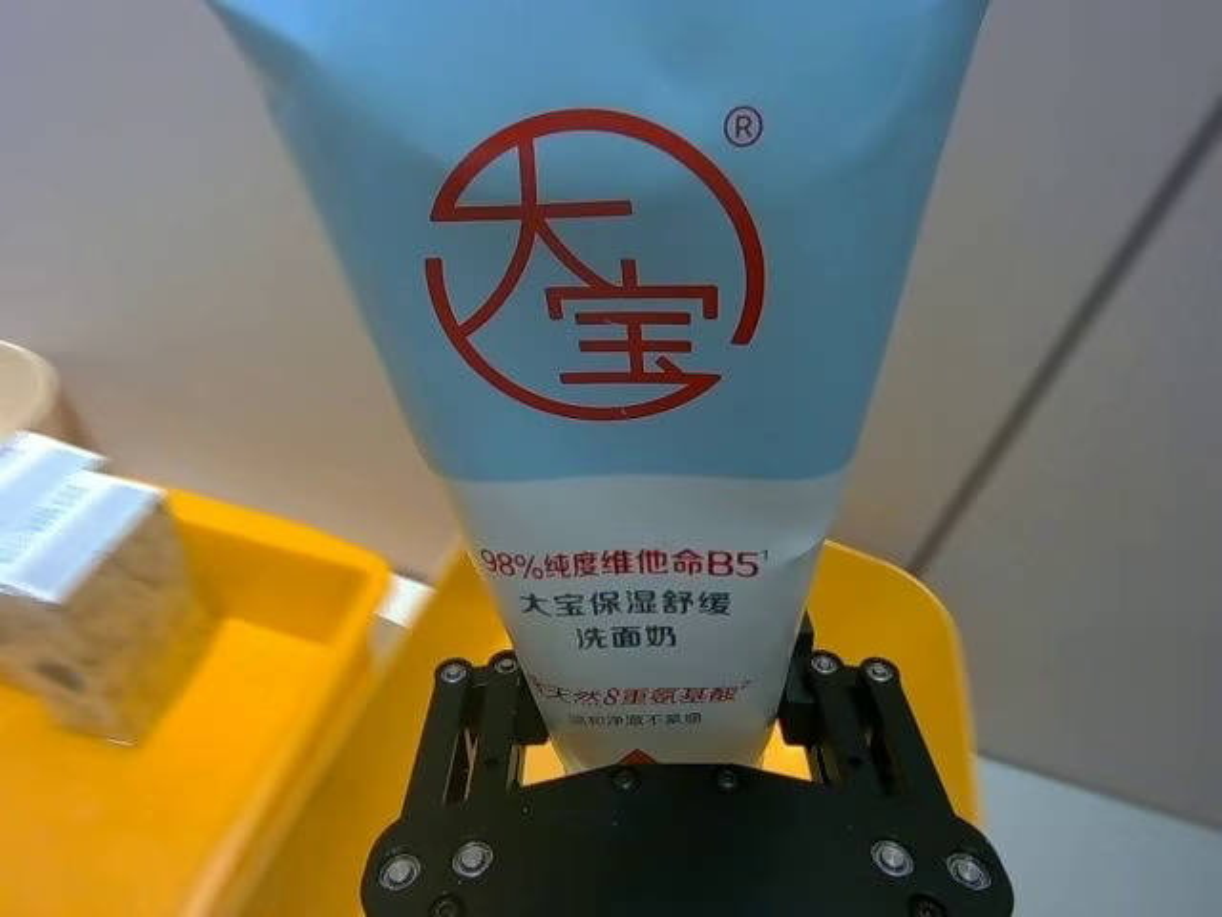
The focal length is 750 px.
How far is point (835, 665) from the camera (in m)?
0.152
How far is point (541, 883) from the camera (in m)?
0.105
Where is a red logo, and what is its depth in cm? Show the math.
Location: (652, 344)
Edges: (426, 264), (762, 264)
Apparent size = 762 - 426 = 336 px
True size ~ 3.5 cm
Distance = focal length * true size / apparent size = 750 * 3.5 / 336 = 7.8 cm
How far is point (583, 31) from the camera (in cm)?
6.4
